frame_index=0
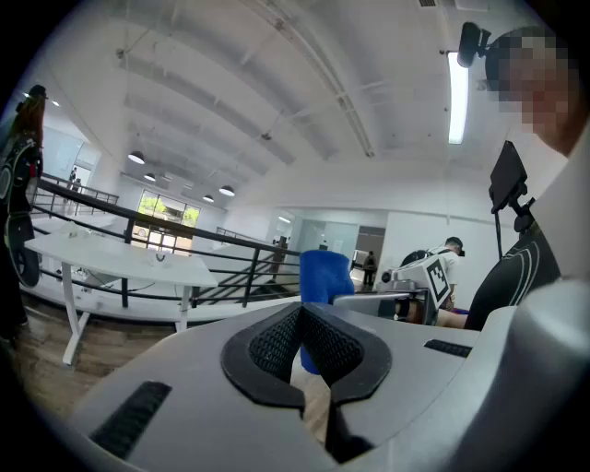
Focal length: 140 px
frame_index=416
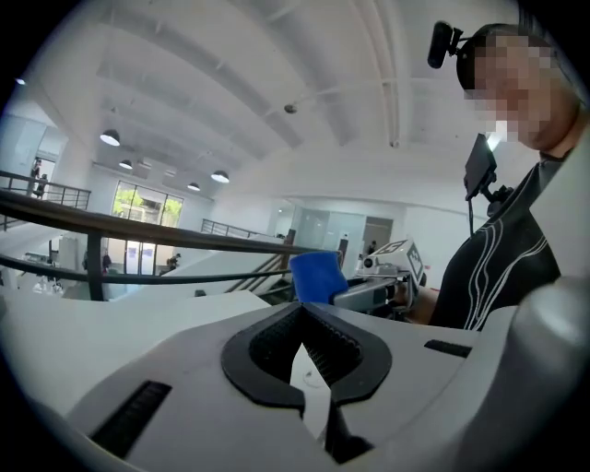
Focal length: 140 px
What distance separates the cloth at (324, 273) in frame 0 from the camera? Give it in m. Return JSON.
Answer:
{"answer_m": 0.16}
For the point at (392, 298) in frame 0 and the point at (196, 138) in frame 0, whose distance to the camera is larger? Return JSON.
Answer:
{"answer": "point at (196, 138) in frame 0"}
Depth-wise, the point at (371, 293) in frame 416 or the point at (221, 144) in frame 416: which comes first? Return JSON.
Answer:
{"answer": "point at (371, 293) in frame 416"}
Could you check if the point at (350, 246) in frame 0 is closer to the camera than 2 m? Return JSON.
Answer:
{"answer": false}
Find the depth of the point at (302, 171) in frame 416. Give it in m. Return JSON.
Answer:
{"answer_m": 3.83}
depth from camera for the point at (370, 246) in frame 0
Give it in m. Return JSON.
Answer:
{"answer_m": 5.06}
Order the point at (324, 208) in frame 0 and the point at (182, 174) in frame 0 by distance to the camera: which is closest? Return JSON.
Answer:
{"answer": "point at (324, 208) in frame 0"}
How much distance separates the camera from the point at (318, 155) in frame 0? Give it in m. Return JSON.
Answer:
{"answer_m": 3.60}
